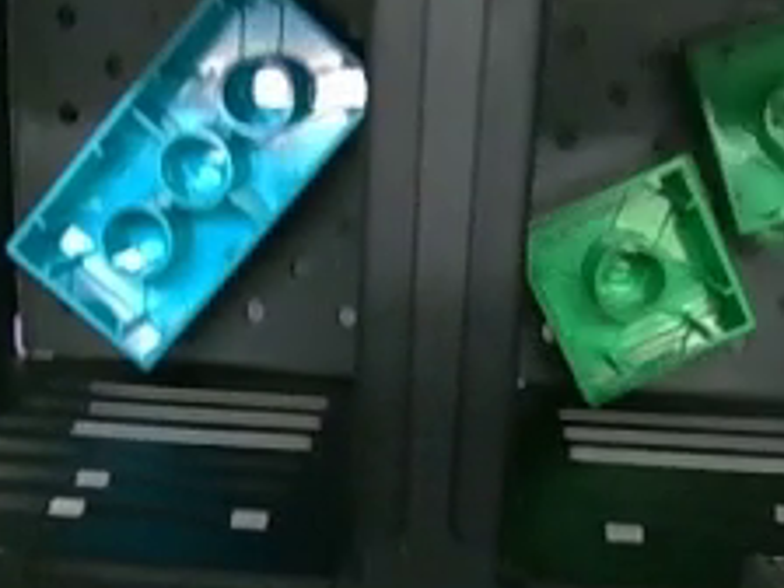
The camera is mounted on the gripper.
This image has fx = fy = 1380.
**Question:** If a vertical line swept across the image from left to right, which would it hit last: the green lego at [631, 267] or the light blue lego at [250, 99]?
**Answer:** The green lego.

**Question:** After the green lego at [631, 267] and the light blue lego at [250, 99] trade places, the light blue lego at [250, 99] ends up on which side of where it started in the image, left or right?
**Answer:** Right.

